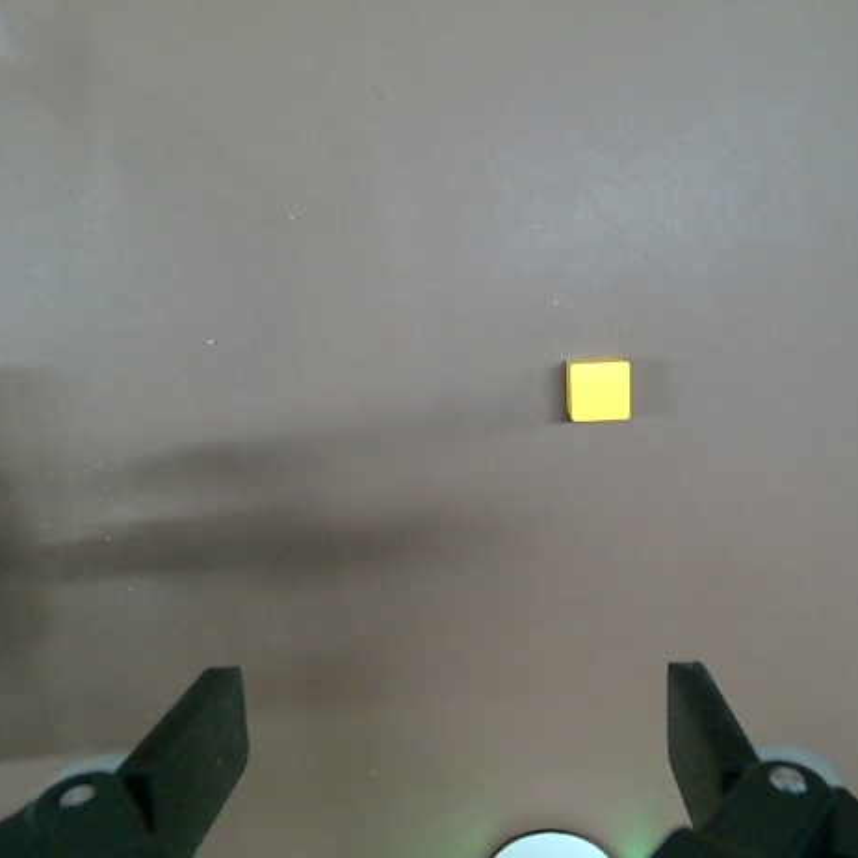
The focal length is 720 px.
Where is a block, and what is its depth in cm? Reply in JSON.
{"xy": [597, 390], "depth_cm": 60.9}
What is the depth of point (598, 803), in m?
0.723
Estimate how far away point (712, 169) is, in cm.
62.1
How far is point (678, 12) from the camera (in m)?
0.600
